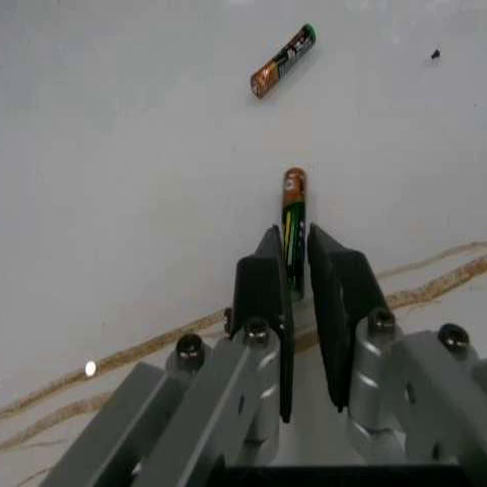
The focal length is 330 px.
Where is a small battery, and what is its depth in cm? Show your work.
Pixel: (304, 40)
Opposite edges: (252, 90), (314, 31)
Apparent size = √((314 - 252)² + (90 - 31)²) = 86 px
Actual size ≈ 4.2 cm
Depth = focal length · actual size / apparent size = 330 · 4.2 / 86 = 16.1 cm
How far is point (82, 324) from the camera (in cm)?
13.1
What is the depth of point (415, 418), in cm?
7.1
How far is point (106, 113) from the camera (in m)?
0.186
